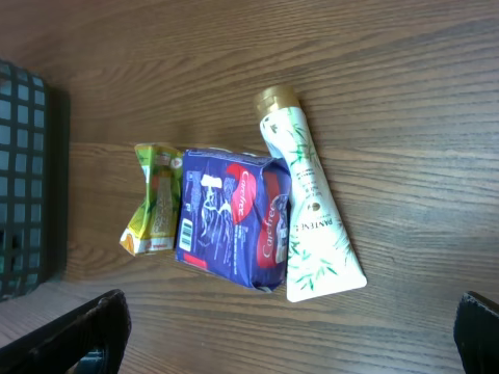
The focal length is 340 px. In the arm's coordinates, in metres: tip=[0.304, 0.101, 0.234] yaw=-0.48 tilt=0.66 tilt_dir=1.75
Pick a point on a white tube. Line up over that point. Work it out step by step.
White tube: pixel (324, 271)
Spot straight below the gripper: (402, 242)
Error right in the image ≈ -0.066 m
Error up in the image ≈ -0.027 m
Image right, in the arm's axes = (cos(yaw), sin(yaw)) = (cos(-0.48), sin(-0.48)) = (0.887, -0.462)
Image up, in the arm's axes = (-sin(yaw), cos(yaw)) = (0.462, 0.887)
Move = error right × image right + error up × image up = -0.066 × (0.887, -0.462) + (-0.027) × (0.462, 0.887) = (-0.071, 0.007) m
Goal = tip + move = (0.304, 0.101) + (-0.071, 0.007) = (0.233, 0.108) m
Length of the move = √((-0.071)² + 0.007²) = 0.071 m
Lined up before the move (within 0.02 m)? 0.071 ≥ 0.02, so no
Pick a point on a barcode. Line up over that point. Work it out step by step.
Barcode: pixel (185, 232)
Spot straight below the gripper: (402, 242)
Error right in the image ≈ -0.215 m
Error up in the image ≈ 0.004 m
Image right, in the arm's axes = (cos(yaw), sin(yaw)) = (cos(-0.48), sin(-0.48)) = (0.887, -0.462)
Image up, in the arm's axes = (-sin(yaw), cos(yaw)) = (0.462, 0.887)
Move = error right × image right + error up × image up = -0.215 × (0.887, -0.462) + 0.004 × (0.462, 0.887) = (-0.189, 0.103) m
Goal = tip + move = (0.304, 0.101) + (-0.189, 0.103) = (0.115, 0.204) m
Length of the move = √((-0.189)² + 0.103²) = 0.215 m
Lined up before the move (within 0.02 m)? 0.215 ≥ 0.02, so no
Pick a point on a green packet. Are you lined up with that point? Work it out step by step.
Green packet: pixel (149, 235)
Spot straight below the gripper: (402, 242)
Error right in the image ≈ -0.280 m
Error up in the image ≈ -0.003 m
Image right, in the arm's axes = (cos(yaw), sin(yaw)) = (cos(-0.48), sin(-0.48)) = (0.887, -0.462)
Image up, in the arm's axes = (-sin(yaw), cos(yaw)) = (0.462, 0.887)
Move = error right × image right + error up × image up = -0.280 × (0.887, -0.462) + (-0.003) × (0.462, 0.887) = (-0.250, 0.127) m
Goal = tip + move = (0.304, 0.101) + (-0.250, 0.127) = (0.054, 0.228) m
Length of the move = √((-0.250)² + 0.127²) = 0.280 m
Lined up (within 0.02 m)? 0.280 ≥ 0.02, so no
